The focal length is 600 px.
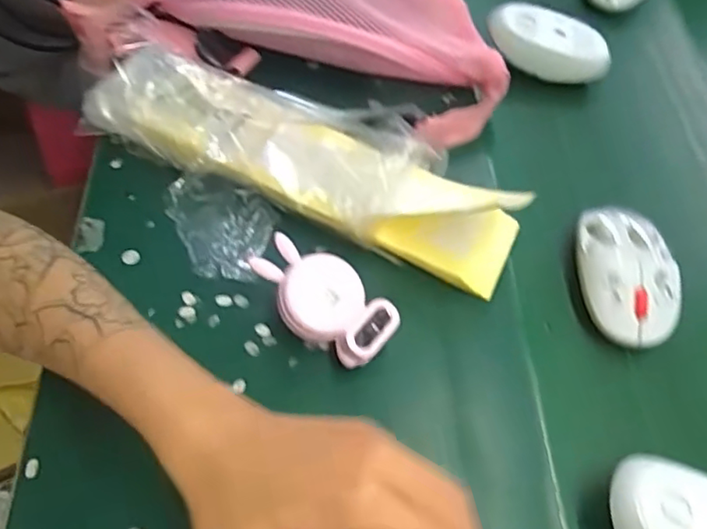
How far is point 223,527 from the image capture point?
0.747 feet

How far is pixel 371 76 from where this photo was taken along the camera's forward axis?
503mm

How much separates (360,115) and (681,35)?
888 mm

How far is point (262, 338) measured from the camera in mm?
379

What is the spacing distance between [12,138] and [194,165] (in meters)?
1.45

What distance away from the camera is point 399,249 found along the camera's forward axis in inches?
15.64

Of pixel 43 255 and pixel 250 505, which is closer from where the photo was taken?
pixel 250 505

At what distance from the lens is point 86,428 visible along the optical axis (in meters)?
0.34

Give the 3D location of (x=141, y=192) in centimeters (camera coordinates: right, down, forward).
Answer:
(-15.2, -5.2, 43.4)

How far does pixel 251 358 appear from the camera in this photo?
374 millimetres

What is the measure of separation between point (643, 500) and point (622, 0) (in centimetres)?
48.2

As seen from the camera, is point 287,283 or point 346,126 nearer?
point 287,283

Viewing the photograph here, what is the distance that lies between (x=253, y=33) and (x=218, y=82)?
56mm

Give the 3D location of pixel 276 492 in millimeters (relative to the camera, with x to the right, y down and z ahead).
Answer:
(-30, 88, 233)

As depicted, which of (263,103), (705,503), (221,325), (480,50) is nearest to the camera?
(705,503)

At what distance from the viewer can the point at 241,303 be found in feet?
1.28

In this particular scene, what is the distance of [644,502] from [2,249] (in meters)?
0.36

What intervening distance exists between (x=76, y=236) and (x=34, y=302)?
0.354 feet

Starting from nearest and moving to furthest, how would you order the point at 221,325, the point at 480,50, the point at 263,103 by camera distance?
the point at 221,325, the point at 263,103, the point at 480,50

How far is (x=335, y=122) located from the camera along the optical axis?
42.2 centimetres

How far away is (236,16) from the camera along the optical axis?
1.499ft

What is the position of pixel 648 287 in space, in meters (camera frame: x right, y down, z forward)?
(0.189, 0.015, 0.387)

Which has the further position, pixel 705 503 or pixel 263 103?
pixel 263 103
